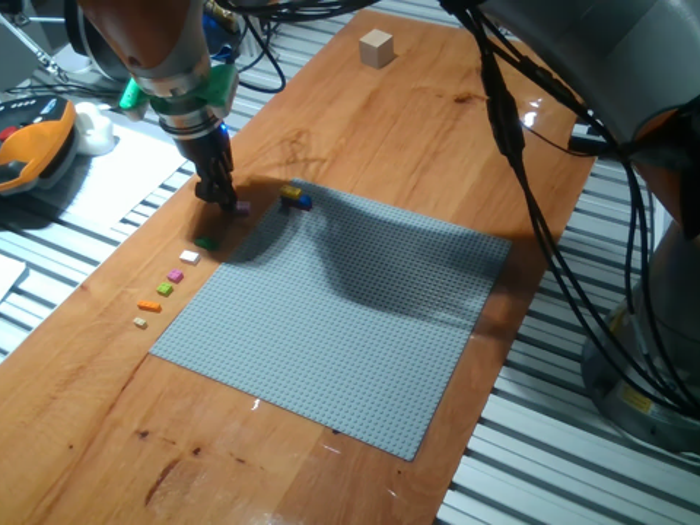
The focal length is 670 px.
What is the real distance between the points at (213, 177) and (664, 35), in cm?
65.9
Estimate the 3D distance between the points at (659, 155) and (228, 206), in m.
0.687
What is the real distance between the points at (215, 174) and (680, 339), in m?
0.651
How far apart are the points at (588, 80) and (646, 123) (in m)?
0.058
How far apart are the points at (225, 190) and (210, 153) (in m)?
0.086
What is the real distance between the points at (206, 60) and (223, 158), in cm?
18.7
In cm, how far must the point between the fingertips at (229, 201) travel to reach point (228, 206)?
2.9
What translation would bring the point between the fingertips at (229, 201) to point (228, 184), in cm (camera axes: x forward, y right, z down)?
-1.6, 0.1, -2.6
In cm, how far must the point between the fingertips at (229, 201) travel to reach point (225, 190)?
5.7
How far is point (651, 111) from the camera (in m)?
0.514
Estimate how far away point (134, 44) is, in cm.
75.7
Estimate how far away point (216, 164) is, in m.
0.969
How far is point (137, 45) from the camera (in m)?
0.759
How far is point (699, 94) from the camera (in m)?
0.493
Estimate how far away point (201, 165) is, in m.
0.946
